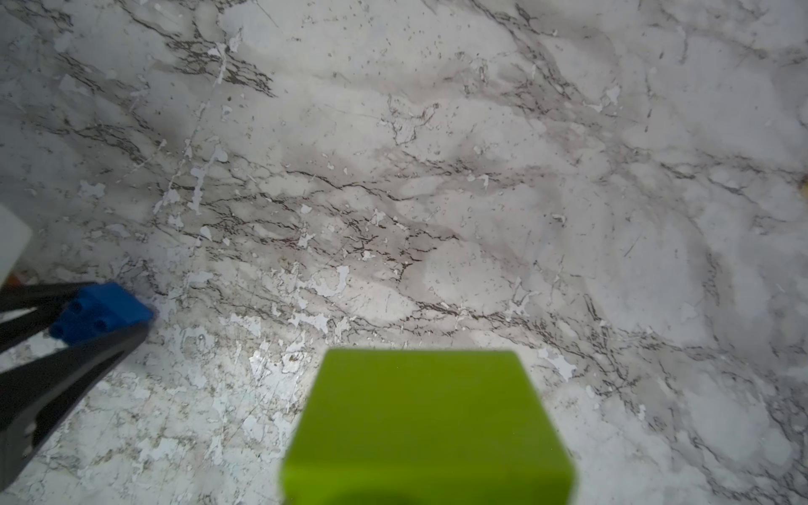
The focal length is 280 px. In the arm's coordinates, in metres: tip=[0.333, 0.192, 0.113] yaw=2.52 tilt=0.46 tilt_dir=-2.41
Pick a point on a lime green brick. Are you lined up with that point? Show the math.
Lime green brick: pixel (472, 418)
Going straight down, the gripper lands at: (391, 325)
Gap right in the image ≈ 0.006 m
Gap up in the image ≈ 0.024 m, ignoring height (the point only appears below the landing spot because of the viewpoint)
Image right, in the arm's axes = (cos(yaw), sin(yaw)) = (cos(2.52), sin(2.52)) = (-0.813, 0.582)
Image up, in the arm's axes = (-sin(yaw), cos(yaw)) = (-0.582, -0.813)
Move = gap right × image right + gap up × image up = 0.006 × (-0.813, 0.582) + 0.024 × (-0.582, -0.813) = (-0.019, -0.016) m
Goal = tip + move = (0.333, 0.192) + (-0.019, -0.016) = (0.314, 0.176) m
Length of the move = √((-0.019)² + (-0.016)²) = 0.025 m
Lined up (within 0.02 m)? 0.025 ≥ 0.02, so no
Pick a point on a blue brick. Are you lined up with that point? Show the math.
Blue brick: pixel (102, 309)
Going straight down, the gripper lands at: (391, 325)
Gap right in the image ≈ -0.170 m
Gap up in the image ≈ 0.017 m
Image right, in the arm's axes = (cos(yaw), sin(yaw)) = (cos(2.52), sin(2.52)) = (-0.813, 0.582)
Image up, in the arm's axes = (-sin(yaw), cos(yaw)) = (-0.582, -0.813)
Move = gap right × image right + gap up × image up = -0.170 × (-0.813, 0.582) + 0.017 × (-0.582, -0.813) = (0.128, -0.113) m
Goal = tip + move = (0.333, 0.192) + (0.128, -0.113) = (0.461, 0.079) m
Length of the move = √(0.128² + (-0.113)²) = 0.171 m
Lined up (within 0.02 m)? 0.171 ≥ 0.02, so no
